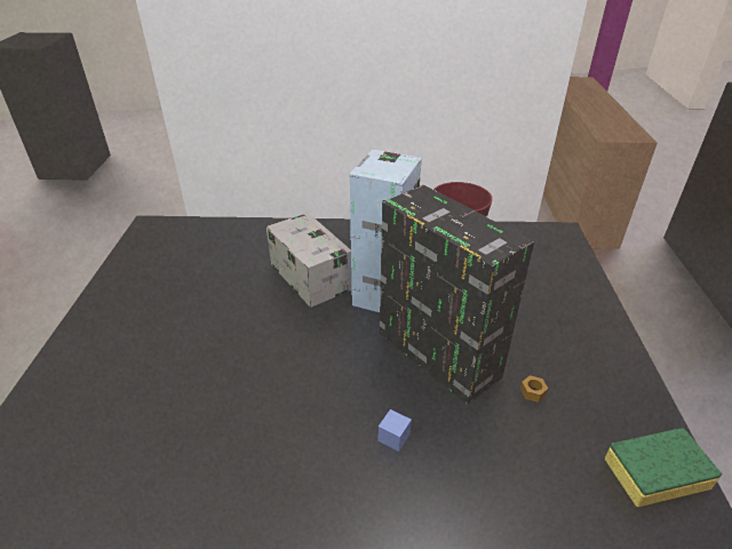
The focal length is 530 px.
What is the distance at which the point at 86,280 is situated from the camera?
187.4 cm

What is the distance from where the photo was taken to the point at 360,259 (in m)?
0.697

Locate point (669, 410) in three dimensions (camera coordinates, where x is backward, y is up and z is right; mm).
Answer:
(-609, -156, 349)

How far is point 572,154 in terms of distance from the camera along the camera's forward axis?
2.008m

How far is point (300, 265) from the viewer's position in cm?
72.6

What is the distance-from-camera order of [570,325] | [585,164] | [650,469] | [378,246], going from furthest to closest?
1. [585,164]
2. [570,325]
3. [378,246]
4. [650,469]

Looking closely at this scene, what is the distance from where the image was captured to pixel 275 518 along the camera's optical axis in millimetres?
507

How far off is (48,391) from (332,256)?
382 mm

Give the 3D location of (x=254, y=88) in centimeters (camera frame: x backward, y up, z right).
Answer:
(-104.7, 36.7, -22.0)

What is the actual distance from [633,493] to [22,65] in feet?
8.432

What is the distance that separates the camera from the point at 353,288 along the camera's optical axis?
2.406 feet

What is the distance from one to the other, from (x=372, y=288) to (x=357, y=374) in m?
0.126

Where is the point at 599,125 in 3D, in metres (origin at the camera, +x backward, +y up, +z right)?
(-1.875, 0.528, 0.828)

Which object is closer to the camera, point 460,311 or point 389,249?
point 460,311

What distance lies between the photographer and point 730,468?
1290 millimetres

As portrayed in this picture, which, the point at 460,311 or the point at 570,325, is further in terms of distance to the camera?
the point at 570,325

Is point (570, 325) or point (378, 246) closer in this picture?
point (378, 246)

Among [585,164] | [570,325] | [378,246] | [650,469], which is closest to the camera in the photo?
[650,469]

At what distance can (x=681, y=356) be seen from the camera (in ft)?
5.201

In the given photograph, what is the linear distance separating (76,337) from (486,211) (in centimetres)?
58.7

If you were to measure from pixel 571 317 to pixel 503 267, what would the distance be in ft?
0.924

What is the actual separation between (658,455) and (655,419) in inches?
3.11

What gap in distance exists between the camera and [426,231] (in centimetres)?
54.7
